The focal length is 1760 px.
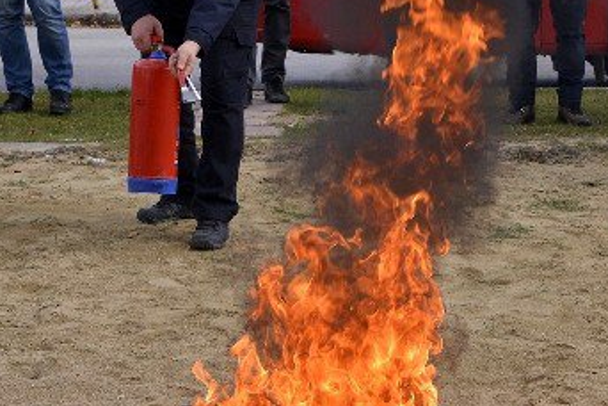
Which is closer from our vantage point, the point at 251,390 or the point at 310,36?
the point at 251,390

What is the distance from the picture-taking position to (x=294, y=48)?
41.7 feet

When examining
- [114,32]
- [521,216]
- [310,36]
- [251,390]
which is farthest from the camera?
[114,32]

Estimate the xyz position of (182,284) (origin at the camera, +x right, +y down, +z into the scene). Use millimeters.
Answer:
(-498, 331, 7230)

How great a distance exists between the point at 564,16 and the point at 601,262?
144 inches

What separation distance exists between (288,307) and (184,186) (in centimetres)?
335

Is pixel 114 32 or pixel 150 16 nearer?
pixel 150 16

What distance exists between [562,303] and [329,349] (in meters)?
2.01

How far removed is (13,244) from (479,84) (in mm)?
3165

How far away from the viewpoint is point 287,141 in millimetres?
9709

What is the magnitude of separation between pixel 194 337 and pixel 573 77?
5.25 m

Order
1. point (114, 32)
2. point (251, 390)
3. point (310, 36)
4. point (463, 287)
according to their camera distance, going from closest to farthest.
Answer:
point (251, 390), point (463, 287), point (310, 36), point (114, 32)

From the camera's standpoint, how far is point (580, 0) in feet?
35.7

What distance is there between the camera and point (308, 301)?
5144mm

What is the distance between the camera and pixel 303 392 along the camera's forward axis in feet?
16.5

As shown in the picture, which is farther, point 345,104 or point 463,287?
point 463,287

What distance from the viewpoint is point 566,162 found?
9.90m

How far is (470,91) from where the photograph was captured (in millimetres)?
5216

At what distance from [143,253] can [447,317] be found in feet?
5.43

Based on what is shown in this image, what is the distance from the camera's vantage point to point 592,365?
6.08 m

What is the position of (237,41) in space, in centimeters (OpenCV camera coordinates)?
(-29, -71, 773)

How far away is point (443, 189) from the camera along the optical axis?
537 centimetres

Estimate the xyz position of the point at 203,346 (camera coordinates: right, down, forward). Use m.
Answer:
(-0.36, 0.51, 6.29)
